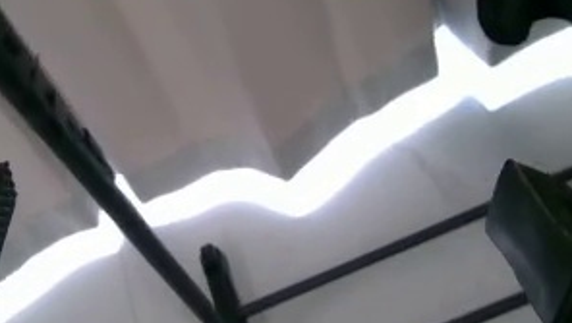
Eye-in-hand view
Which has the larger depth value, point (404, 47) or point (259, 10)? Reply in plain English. Between point (404, 47) and point (259, 10), the greater distance from the camera belongs to point (404, 47).
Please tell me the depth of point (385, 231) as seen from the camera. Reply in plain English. Point (385, 231) lies at roughly 956 millimetres from the camera.
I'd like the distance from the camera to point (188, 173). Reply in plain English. Seen from the camera, point (188, 173) lies at a depth of 1076 millimetres.
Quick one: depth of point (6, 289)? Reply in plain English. From the lens, point (6, 289) is about 1017 millimetres away.
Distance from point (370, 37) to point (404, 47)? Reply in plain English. The distance of point (404, 47) from point (370, 37) is about 70 millimetres.
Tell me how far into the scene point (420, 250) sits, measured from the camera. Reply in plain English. Measured from the camera, point (420, 250) is 925 millimetres away.
